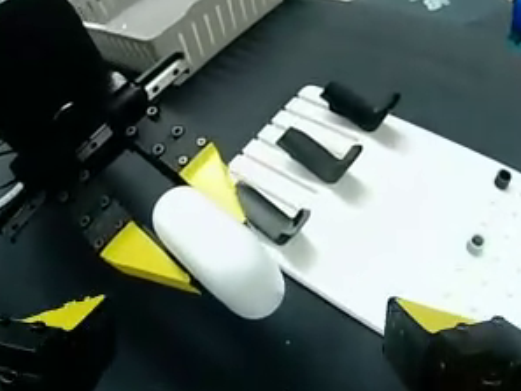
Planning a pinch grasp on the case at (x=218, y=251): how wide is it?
~2.4 centimetres

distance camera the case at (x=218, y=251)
~11.3 centimetres

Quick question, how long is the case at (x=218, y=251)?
~5.7 centimetres

